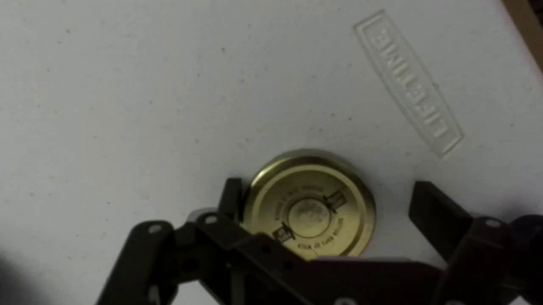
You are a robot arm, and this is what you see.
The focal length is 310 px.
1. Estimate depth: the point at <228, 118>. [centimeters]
From where the picture was taken, the point at <228, 118> is about 15 centimeters away.
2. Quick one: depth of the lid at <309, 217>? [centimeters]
In camera coordinates, the lid at <309, 217> has a depth of 16 centimeters.
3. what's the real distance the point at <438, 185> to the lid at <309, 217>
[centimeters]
The distance of the point at <438, 185> from the lid at <309, 217> is about 7 centimeters.
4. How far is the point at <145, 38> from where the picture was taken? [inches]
From the viewpoint of this photo, the point at <145, 38> is 5 inches away.
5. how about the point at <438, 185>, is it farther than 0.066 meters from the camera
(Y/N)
Y
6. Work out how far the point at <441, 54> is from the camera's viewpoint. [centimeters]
The point at <441, 54> has a depth from the camera of 14 centimeters.
